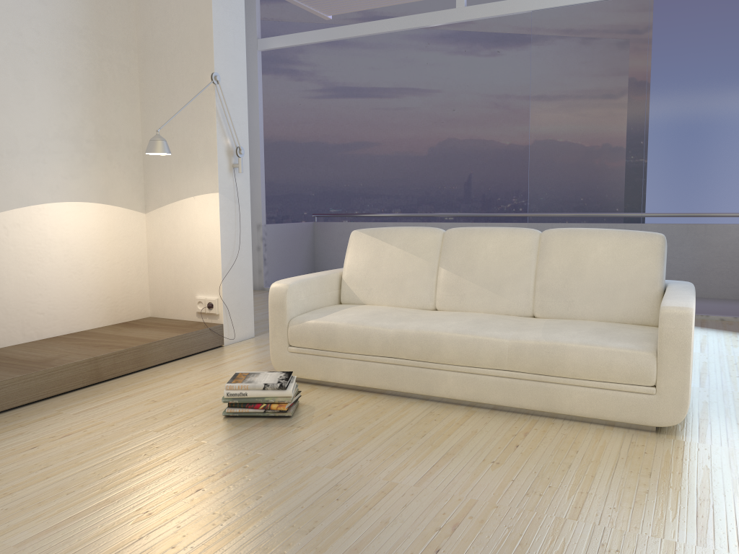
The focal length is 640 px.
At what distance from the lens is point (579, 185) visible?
19.1 feet

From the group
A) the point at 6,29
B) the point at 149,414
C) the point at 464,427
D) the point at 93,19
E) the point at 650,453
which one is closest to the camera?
the point at 650,453

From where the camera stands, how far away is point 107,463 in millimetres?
2500

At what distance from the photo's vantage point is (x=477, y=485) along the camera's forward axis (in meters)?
2.28

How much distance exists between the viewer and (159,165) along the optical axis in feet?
15.3

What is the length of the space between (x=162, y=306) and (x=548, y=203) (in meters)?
3.54

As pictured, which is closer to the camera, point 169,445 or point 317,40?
point 169,445

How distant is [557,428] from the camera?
2846mm

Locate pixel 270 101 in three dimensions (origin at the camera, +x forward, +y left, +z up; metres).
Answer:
(10.61, 1.63, 2.91)

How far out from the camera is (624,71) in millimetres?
5548

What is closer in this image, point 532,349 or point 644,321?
point 532,349

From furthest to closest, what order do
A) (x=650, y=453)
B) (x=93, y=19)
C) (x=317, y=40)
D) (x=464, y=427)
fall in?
(x=317, y=40)
(x=93, y=19)
(x=464, y=427)
(x=650, y=453)

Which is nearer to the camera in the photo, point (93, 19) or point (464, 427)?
point (464, 427)

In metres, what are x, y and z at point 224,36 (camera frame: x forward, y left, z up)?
(4.42, 1.00, 1.66)

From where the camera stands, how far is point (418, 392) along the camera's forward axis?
3256 millimetres

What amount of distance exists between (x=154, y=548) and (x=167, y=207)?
320 cm

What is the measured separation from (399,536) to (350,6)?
295 inches

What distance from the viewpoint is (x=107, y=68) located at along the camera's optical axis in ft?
14.5

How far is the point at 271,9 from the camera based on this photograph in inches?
428

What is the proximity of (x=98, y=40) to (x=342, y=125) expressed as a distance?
6.78 metres

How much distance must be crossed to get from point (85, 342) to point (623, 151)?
15.0 ft

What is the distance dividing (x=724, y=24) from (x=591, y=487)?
4552 mm

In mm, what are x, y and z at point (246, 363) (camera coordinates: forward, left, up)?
(4053, 779, -551)
